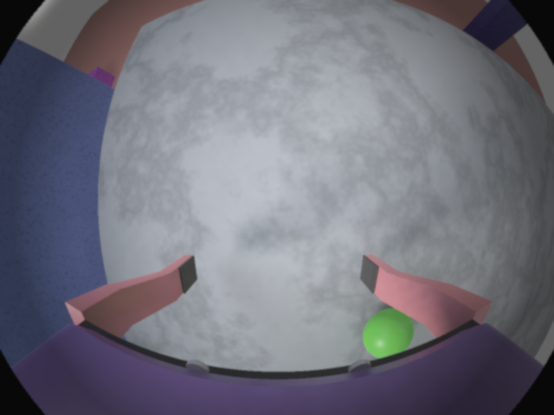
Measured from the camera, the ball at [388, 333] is 97 mm away.
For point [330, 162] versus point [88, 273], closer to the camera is point [330, 162].
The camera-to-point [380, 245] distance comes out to 129 mm.
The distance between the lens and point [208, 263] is 142 mm.
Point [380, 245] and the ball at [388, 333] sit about 66 mm from each other.
